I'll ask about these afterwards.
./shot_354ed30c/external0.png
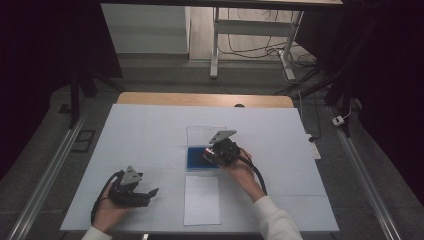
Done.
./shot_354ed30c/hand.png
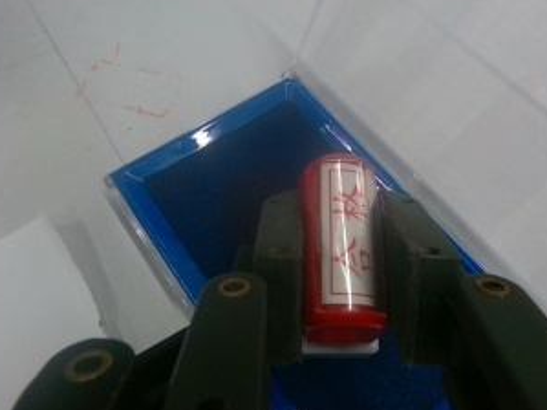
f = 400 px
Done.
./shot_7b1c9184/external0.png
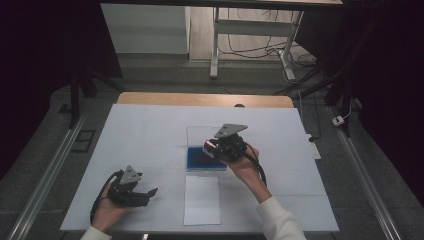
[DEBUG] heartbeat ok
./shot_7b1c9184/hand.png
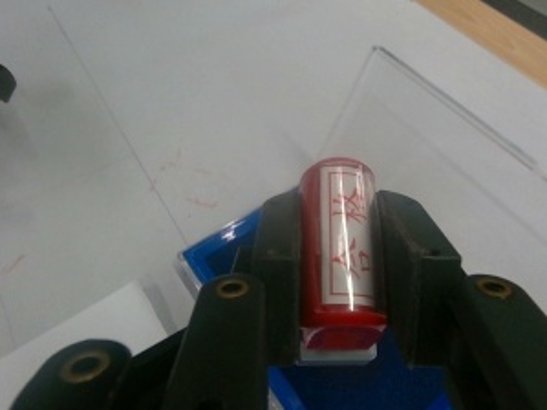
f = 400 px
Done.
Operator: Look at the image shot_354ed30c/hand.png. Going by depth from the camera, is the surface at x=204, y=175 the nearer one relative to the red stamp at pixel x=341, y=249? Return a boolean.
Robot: False
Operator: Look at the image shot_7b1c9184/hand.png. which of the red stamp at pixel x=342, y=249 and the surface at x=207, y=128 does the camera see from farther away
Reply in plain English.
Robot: That would be the surface at x=207, y=128.
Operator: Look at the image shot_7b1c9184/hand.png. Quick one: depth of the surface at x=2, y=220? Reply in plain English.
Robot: Approximately 23.5 cm.
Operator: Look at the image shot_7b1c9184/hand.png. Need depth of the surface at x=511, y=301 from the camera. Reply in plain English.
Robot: Depth: 6.4 cm.
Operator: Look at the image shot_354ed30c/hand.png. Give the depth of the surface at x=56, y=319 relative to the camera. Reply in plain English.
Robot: I'd estimate 13.3 cm.
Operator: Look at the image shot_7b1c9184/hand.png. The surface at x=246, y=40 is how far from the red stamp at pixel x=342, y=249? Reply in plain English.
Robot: Around 28.6 cm, point to point.
